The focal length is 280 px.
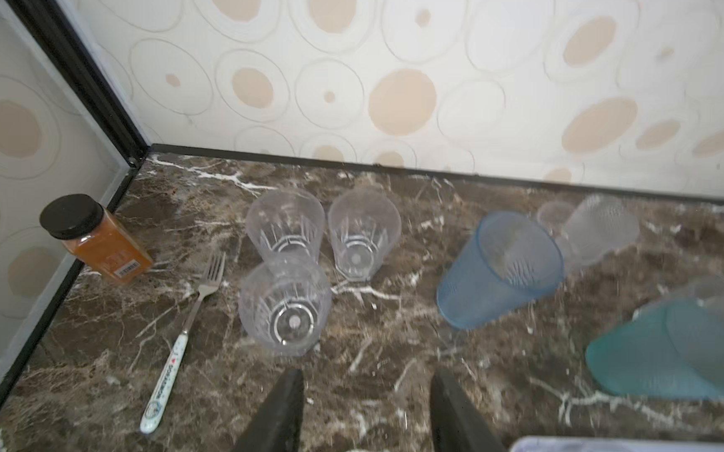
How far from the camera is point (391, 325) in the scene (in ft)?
1.149

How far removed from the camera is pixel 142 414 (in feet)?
0.913

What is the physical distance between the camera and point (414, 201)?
460 millimetres

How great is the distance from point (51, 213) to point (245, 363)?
22.5 cm

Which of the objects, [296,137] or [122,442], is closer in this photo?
[122,442]

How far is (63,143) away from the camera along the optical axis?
38.1cm

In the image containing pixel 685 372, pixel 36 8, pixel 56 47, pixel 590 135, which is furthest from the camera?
pixel 590 135

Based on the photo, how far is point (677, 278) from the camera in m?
0.438

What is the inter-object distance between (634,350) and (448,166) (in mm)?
353

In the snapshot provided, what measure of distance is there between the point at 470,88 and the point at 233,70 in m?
0.343

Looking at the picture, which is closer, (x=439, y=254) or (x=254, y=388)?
(x=254, y=388)

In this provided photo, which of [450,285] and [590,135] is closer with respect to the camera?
[450,285]

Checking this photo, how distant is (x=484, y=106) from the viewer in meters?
0.437

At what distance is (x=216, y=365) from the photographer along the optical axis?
0.307 m

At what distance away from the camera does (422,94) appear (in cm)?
42.3

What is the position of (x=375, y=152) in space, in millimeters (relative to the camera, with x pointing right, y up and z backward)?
(24, 124, -505)

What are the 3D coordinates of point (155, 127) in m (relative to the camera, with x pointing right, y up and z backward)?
(-0.340, 0.152, -0.466)

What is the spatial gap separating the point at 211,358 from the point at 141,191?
0.855 ft

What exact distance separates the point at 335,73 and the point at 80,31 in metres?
0.320

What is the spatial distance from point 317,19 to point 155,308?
379mm

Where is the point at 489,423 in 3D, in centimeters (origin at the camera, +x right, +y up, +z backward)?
(14.0, -20.2, -30.6)

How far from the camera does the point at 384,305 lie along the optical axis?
36.3 cm

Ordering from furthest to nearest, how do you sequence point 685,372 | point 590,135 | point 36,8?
point 590,135
point 36,8
point 685,372
